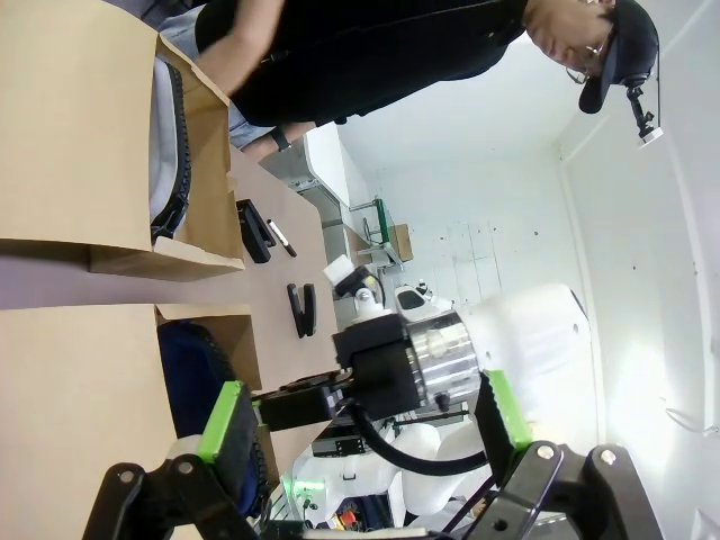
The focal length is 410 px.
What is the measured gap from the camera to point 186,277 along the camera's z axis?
0.455 metres

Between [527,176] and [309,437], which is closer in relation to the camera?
[309,437]

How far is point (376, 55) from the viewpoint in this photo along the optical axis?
631 mm

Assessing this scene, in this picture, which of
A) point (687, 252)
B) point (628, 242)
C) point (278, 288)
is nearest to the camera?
point (278, 288)

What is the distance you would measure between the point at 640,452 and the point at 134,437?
314.8cm

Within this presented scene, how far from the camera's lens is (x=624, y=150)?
217.0 centimetres

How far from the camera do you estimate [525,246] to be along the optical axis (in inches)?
124.47

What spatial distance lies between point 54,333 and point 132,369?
7.2 cm

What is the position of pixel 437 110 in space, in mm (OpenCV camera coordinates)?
(539, -1154, 2660)

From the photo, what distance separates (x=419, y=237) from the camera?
10.885 feet

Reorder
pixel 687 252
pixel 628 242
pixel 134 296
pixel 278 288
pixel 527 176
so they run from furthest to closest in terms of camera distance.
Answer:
pixel 527 176 > pixel 628 242 > pixel 687 252 > pixel 278 288 > pixel 134 296

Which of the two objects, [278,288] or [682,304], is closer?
[278,288]

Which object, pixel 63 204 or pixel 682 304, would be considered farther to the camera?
pixel 682 304

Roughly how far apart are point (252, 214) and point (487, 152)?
9.836 ft

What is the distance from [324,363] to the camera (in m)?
1.005

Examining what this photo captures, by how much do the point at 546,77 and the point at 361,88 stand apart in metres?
2.230

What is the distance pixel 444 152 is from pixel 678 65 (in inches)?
79.38

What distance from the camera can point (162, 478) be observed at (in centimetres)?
9.1

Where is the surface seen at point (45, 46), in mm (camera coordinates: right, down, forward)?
(-240, -175, 207)

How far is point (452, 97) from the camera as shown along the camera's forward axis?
2504 mm

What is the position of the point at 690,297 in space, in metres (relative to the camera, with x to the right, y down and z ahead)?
(1.804, 0.118, 1.708)

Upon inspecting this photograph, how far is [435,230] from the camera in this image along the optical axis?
329.8cm

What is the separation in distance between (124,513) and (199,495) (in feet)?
0.067
